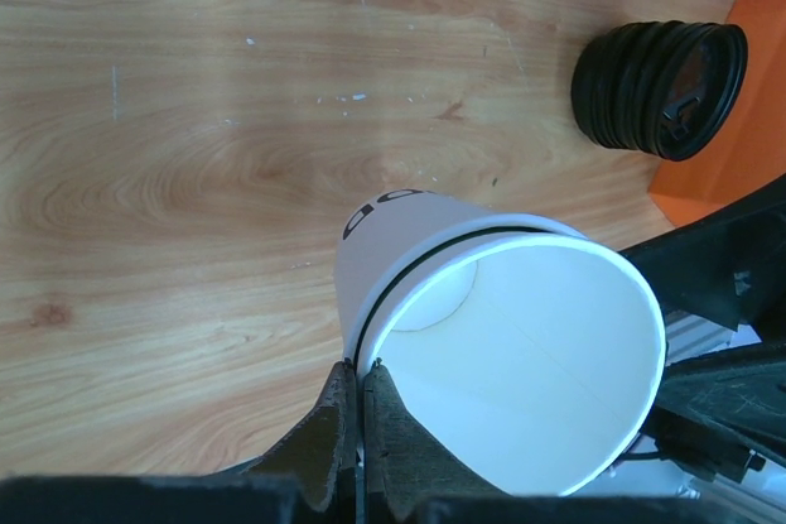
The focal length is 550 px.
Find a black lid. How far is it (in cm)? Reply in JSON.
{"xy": [661, 86], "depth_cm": 36.2}
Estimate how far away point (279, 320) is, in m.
0.323
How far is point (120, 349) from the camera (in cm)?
27.3
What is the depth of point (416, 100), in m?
0.338
